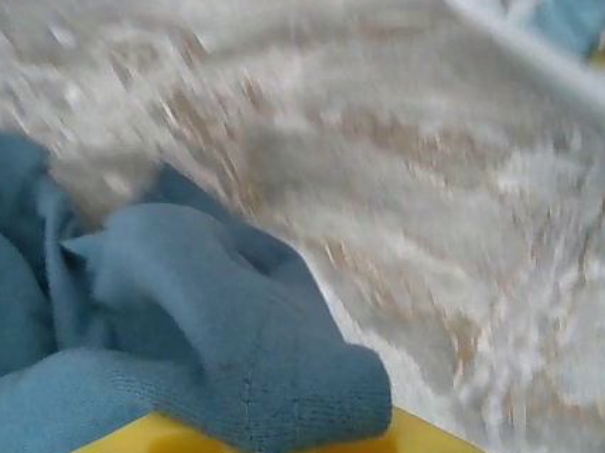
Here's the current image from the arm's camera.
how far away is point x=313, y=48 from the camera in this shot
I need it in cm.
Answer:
Somewhere near 43.7 cm.
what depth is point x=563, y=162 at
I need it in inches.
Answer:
Depth: 14.6 in.
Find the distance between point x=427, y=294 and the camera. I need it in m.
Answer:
I'd estimate 0.372 m.
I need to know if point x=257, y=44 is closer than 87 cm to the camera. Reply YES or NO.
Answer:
YES.
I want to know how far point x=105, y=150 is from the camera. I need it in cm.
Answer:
46.3 cm, roughly.
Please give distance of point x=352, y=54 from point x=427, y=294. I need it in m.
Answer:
Close to 0.192 m.
